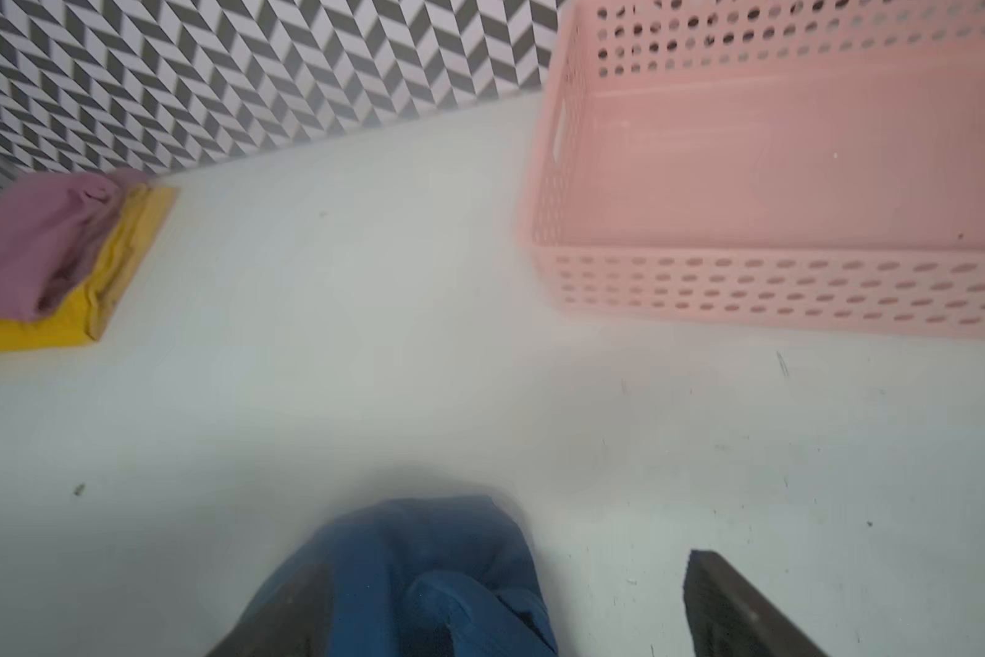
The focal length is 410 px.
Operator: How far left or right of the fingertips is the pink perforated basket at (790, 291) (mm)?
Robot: Around 181 millimeters right.
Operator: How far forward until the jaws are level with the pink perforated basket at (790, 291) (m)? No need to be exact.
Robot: About 0.16 meters, forward only.
